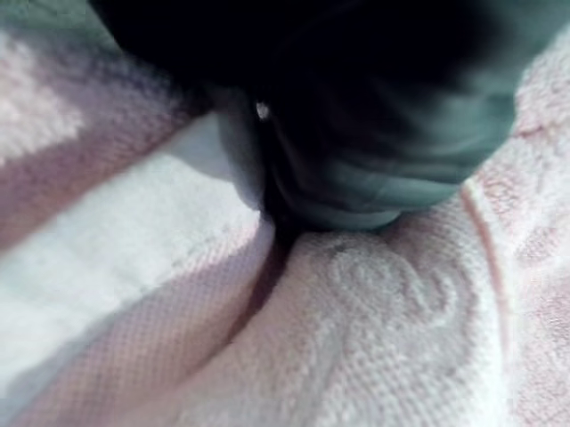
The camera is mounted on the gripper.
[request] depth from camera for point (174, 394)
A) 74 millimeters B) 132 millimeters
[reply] A
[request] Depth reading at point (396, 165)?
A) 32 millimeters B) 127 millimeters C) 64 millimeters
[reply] C
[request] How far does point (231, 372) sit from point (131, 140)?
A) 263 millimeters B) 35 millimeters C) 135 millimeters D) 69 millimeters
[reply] D
